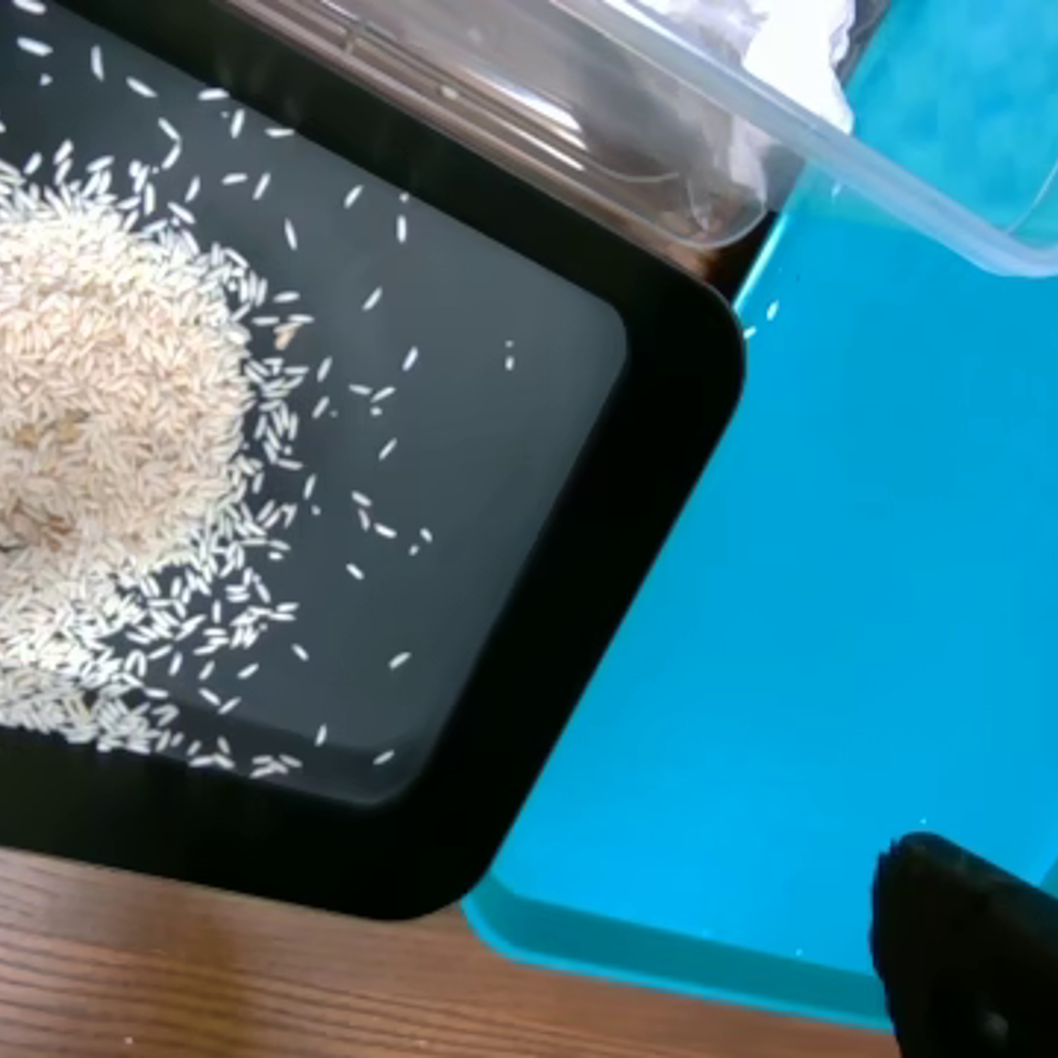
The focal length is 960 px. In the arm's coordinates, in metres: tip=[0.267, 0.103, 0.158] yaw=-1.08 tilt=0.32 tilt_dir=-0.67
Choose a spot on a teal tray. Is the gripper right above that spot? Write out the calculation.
Teal tray: pixel (1024, 509)
Where the gripper would land: (233, 460)
Gap right in the image ≈ 0.272 m
Gap up in the image ≈ -0.036 m
Image right, in the arm's axes = (cos(yaw), sin(yaw)) = (cos(-1.08), sin(-1.08)) = (0.471, -0.882)
Image up, in the arm's axes = (-sin(yaw), cos(yaw)) = (0.882, 0.471)
Move = gap right × image right + gap up × image up = 0.272 × (0.471, -0.882) + (-0.036) × (0.882, 0.471) = (0.096, -0.257) m
Target = tip + move = (0.267, 0.103) + (0.096, -0.257) = (0.363, -0.154) m
Distance to move = √(0.096² + (-0.257)²) = 0.274 m
Lined up (within 0.02 m)? 0.274 ≥ 0.02, so no
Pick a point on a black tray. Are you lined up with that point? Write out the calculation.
Black tray: pixel (553, 451)
Where the gripper would land: (233, 460)
Gap right in the image ≈ 0.090 m
Gap up in the image ≈ -0.003 m
Image right, in the arm's axes = (cos(yaw), sin(yaw)) = (cos(-1.08), sin(-1.08)) = (0.471, -0.882)
Image up, in the arm's axes = (-sin(yaw), cos(yaw)) = (0.882, 0.471)
Move = gap right × image right + gap up × image up = 0.090 × (0.471, -0.882) + (-0.003) × (0.882, 0.471) = (0.040, -0.081) m
Target = tip + move = (0.267, 0.103) + (0.040, -0.081) = (0.307, 0.022) m
Distance to move = √(0.040² + (-0.081)²) = 0.090 m
Lined up (within 0.02 m)? 0.090 ≥ 0.02, so no
